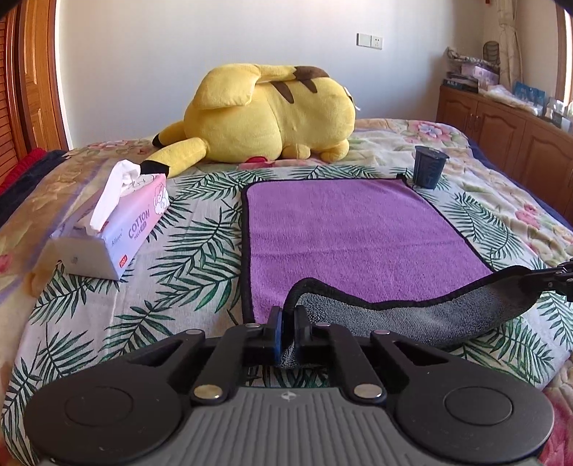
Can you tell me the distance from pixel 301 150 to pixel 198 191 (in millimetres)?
271

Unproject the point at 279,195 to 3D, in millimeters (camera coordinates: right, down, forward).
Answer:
(-10, -53, 383)

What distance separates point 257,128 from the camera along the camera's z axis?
1.693 feet

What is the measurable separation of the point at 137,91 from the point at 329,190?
1.472m

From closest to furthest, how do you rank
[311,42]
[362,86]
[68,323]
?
1. [68,323]
2. [311,42]
3. [362,86]

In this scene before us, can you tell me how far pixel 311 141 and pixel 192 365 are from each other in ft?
1.833

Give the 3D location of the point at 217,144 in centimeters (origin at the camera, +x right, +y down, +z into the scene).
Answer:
(-13.7, -17.5, 50.4)

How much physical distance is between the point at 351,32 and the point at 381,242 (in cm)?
155.8

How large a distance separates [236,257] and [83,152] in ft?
2.237

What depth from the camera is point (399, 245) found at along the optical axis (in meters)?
0.293

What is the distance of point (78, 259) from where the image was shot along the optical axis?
0.224 meters

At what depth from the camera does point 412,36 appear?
126.3 centimetres

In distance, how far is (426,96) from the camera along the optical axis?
1.511 metres

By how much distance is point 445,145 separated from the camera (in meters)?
0.788

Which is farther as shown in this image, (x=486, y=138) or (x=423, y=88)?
(x=423, y=88)

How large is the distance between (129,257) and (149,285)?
4.9 centimetres

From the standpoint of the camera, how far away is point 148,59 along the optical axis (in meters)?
1.152

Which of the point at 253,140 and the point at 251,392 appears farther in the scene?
the point at 253,140

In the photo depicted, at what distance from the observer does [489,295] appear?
19.1cm

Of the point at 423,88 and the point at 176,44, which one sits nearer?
the point at 176,44

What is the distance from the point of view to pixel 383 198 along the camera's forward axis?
1.270 feet

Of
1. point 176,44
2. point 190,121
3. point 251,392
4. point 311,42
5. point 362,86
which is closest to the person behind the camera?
point 251,392

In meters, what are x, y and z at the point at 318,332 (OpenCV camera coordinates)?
(0.013, 0.039, 0.101)
